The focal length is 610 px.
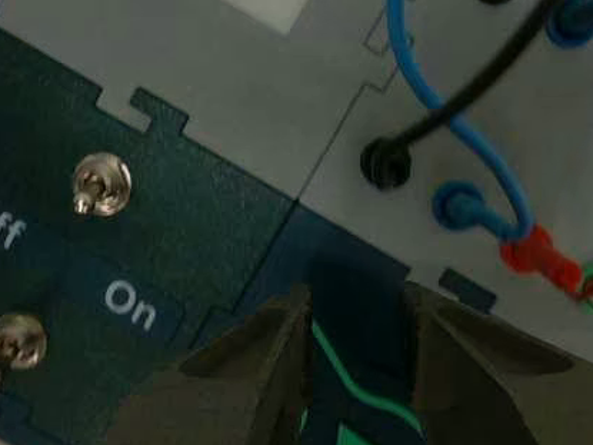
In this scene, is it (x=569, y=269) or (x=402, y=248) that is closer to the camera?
(x=569, y=269)

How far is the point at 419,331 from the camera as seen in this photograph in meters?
0.12

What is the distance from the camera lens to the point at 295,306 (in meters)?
0.12

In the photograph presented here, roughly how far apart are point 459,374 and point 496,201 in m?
0.08

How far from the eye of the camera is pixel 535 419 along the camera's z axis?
0.244 feet

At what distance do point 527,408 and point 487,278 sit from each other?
3.74 inches

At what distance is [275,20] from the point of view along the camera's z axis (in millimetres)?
162

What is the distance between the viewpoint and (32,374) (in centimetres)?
18.4

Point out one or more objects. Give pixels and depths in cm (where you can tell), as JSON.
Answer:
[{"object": "black wire", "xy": [520, 36]}, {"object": "green-marked knob", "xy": [355, 429], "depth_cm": 15.7}]

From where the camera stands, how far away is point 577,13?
0.490 ft

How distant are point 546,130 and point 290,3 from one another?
0.253 ft

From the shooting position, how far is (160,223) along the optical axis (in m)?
0.17

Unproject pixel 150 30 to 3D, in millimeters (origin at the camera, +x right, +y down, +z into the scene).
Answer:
(-40, -52, 165)

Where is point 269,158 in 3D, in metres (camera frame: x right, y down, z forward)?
(-0.007, -0.018, 0.168)

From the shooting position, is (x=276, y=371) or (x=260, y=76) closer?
(x=276, y=371)

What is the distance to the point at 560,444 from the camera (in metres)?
0.07

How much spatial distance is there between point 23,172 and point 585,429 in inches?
6.15

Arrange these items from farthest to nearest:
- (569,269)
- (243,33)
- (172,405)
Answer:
(243,33)
(569,269)
(172,405)
